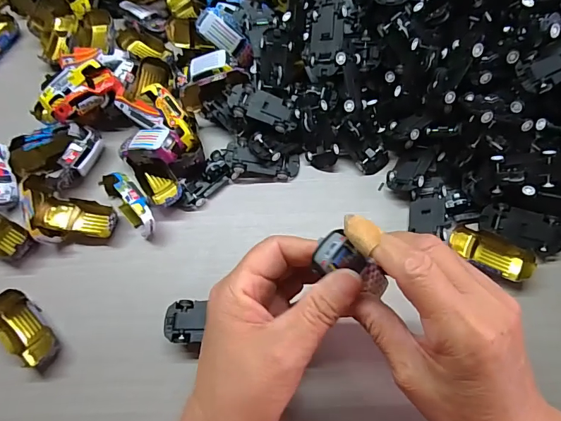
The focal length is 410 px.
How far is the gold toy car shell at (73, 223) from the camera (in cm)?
34.6
